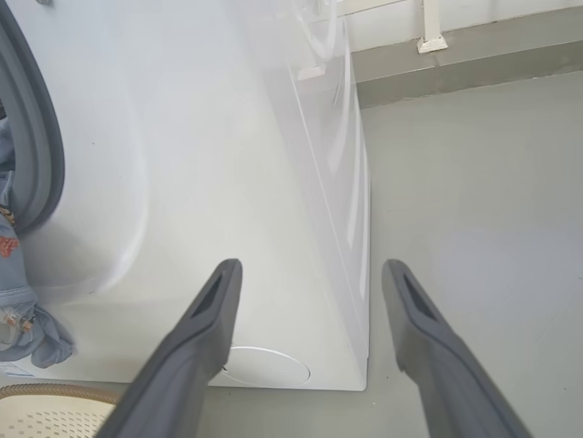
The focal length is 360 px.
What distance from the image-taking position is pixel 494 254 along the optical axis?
19.19 inches

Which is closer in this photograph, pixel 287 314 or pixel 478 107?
pixel 287 314

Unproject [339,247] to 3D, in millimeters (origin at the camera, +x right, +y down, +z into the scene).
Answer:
(36, 22, 267)

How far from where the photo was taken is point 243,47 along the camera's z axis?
0.148m

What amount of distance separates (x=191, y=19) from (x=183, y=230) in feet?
0.427

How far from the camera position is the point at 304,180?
201 mm

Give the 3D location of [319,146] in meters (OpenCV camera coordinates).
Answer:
(0.019, -0.049, 0.236)

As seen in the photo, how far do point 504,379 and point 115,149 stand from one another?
428 mm

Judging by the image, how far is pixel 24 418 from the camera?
0.390 m

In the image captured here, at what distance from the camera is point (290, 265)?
23.9 centimetres

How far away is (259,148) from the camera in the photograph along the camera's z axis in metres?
0.179

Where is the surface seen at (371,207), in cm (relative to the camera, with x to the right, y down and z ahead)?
(14.3, -2.0, 62.7)

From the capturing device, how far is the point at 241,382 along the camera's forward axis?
0.397m

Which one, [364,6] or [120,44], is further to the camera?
[364,6]

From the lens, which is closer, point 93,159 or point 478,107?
point 93,159

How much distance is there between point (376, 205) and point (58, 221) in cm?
48.6

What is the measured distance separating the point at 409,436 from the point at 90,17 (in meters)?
0.434

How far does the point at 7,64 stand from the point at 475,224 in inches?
22.30

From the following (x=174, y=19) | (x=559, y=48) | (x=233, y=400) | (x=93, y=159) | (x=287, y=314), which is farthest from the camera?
(x=559, y=48)

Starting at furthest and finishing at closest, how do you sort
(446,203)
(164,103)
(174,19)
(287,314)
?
(446,203)
(287,314)
(164,103)
(174,19)

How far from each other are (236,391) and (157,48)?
0.420 metres

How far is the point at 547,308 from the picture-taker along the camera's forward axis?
410mm

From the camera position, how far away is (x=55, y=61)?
0.613 feet
